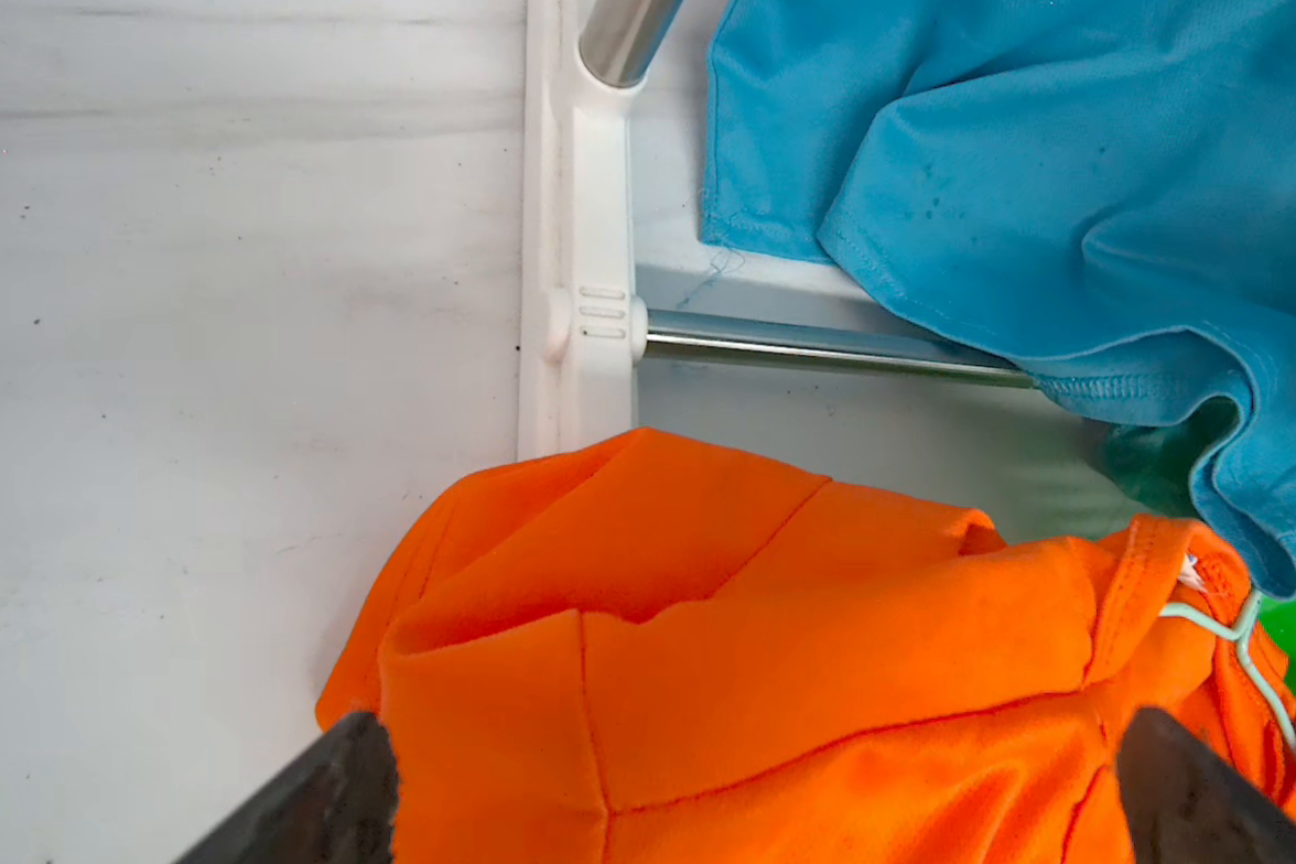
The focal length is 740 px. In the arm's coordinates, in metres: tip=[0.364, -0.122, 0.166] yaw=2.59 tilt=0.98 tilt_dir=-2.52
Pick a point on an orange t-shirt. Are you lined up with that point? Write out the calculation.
Orange t-shirt: at (759, 712)
Spot straight below the gripper: (649, 737)
Error right in the image ≈ 0.020 m
Error up in the image ≈ 0.004 m
Image right, in the arm's axes = (cos(yaw), sin(yaw)) = (cos(2.59), sin(2.59)) = (-0.852, 0.524)
Image up, in the arm's axes = (-sin(yaw), cos(yaw)) = (-0.524, -0.852)
Move = error right · image right + error up · image up = 0.020 · (-0.852, 0.524) + 0.004 · (-0.524, -0.852) = (-0.019, 0.007) m
Goal = tip + move = (0.364, -0.122) + (-0.019, 0.007) = (0.345, -0.115) m
Distance to move = √((-0.019)² + 0.007²) = 0.02025 m
Lined up (within 0.02 m)? 0.02025 ≥ 0.02, so no
